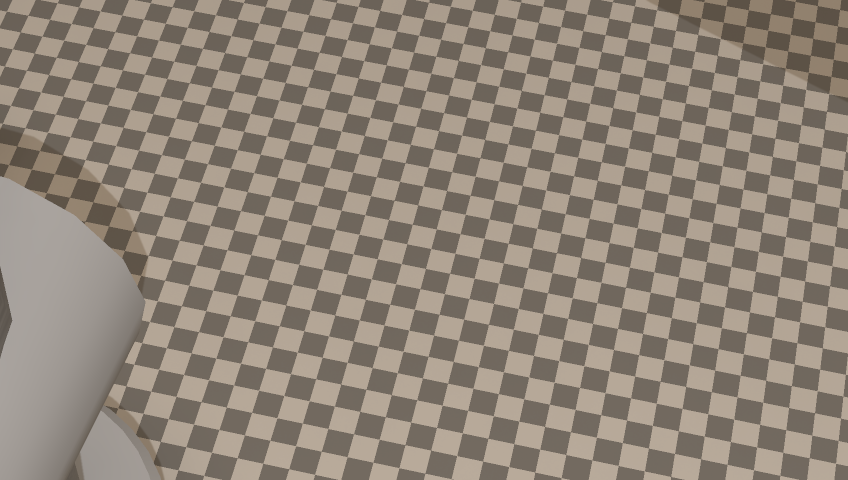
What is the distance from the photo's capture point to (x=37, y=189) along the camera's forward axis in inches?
32.46

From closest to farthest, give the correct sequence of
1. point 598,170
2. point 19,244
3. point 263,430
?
point 19,244
point 263,430
point 598,170

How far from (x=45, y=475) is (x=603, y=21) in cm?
40.9

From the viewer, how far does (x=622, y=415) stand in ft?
2.513

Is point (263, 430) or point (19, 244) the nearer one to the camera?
point (19, 244)

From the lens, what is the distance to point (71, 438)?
1.958ft

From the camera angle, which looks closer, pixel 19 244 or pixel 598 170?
pixel 19 244

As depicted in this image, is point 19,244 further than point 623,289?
No

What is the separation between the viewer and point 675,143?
33.38 inches

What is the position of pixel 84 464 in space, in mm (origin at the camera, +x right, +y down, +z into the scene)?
(-130, 86, 708)

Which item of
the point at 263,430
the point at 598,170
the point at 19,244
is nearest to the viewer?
the point at 19,244

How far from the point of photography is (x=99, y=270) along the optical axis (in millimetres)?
604

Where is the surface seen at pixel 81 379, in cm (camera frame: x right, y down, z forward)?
(-11.1, 4.5, 59.8)

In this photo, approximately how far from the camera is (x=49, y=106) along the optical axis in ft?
2.794

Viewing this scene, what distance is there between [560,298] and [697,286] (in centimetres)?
6.0

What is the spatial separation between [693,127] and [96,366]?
35.2cm

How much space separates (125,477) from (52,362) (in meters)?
0.132

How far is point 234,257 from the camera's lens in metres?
0.806

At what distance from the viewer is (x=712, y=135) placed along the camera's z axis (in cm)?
85.1

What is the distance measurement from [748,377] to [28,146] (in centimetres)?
33.7

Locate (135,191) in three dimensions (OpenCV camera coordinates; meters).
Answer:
(-0.129, -0.022, 0.825)

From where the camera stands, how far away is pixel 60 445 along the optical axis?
59.1 centimetres

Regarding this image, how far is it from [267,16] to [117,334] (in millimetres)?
305
